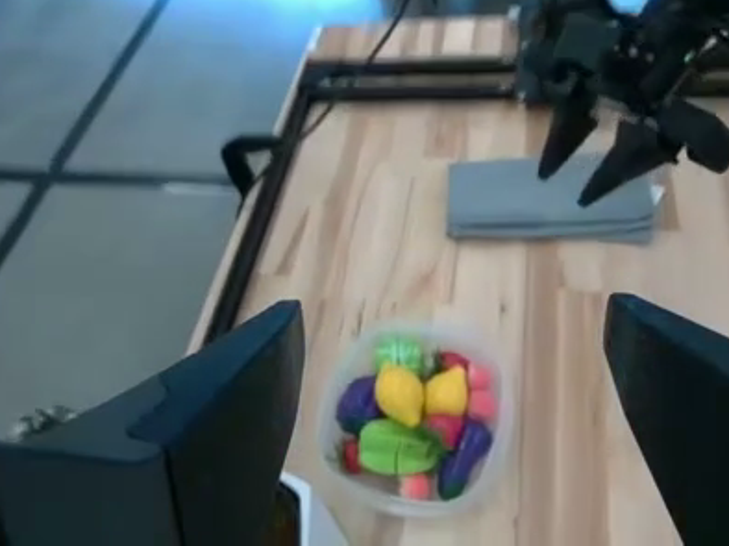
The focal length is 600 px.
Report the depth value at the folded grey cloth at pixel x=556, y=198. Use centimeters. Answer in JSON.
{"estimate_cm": 70}

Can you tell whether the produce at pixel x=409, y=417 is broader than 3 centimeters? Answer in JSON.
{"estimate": true}

